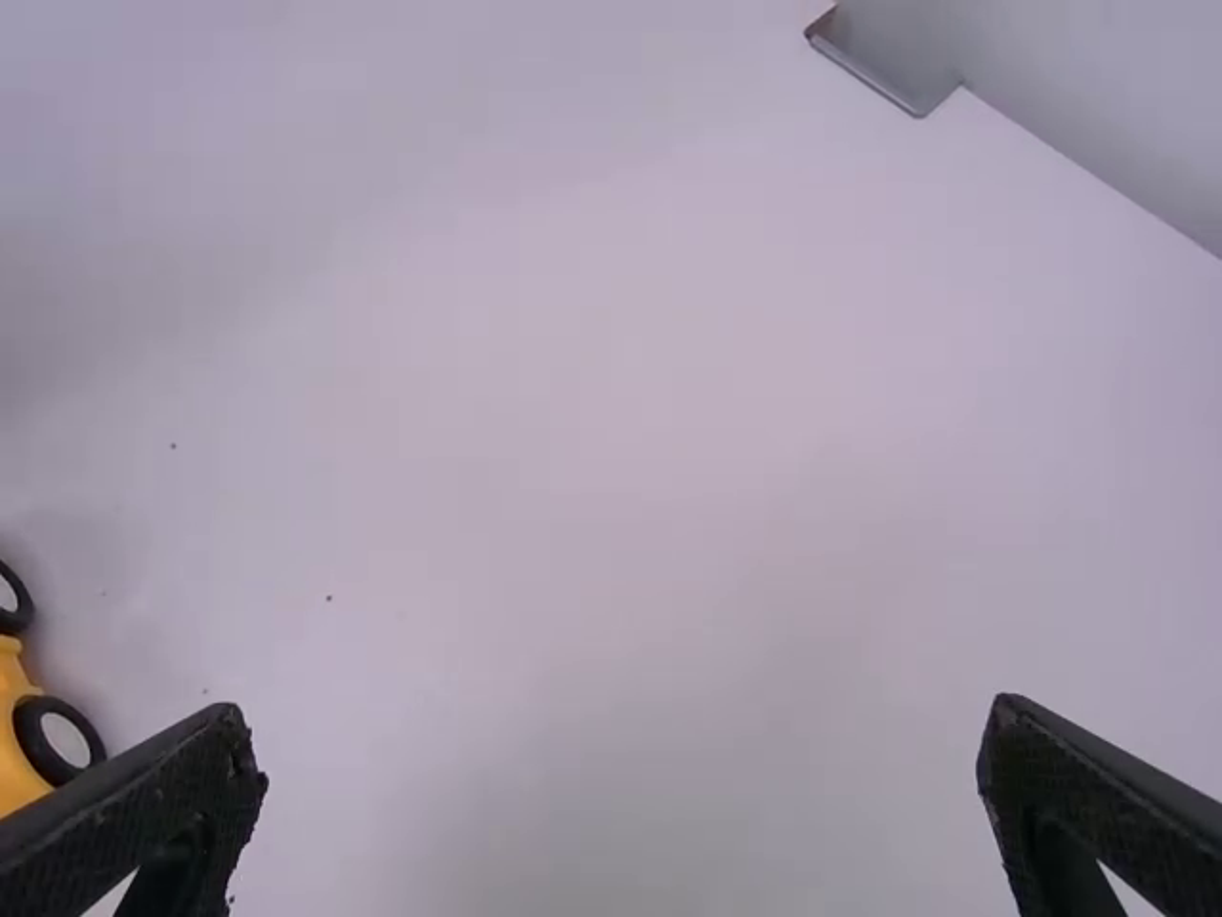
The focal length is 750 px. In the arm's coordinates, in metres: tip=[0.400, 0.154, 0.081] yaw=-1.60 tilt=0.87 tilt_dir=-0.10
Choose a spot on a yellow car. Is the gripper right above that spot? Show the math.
Yellow car: at (48, 740)
Going straight down, the gripper lands at: (586, 772)
Error right in the picture ≈ -0.129 m
Error up in the picture ≈ 0.006 m
Picture right, in the arm's axes = (cos(yaw), sin(yaw)) = (cos(-1.60), sin(-1.60)) = (-0.029, -1.000)
Picture up, in the arm's axes = (-sin(yaw), cos(yaw)) = (1.000, -0.029)
Move = error right * picture right + error up * picture up = -0.129 * (-0.029, -1.000) + 0.006 * (1.000, -0.029) = (0.010, 0.129) m
New position = tip + move = (0.400, 0.154) + (0.010, 0.129) = (0.410, 0.283) m
Distance to move = sqrt(0.010^2 + 0.129^2) = 0.129 m
Lined up (within 0.02 m)? 0.129 >= 0.02, so no
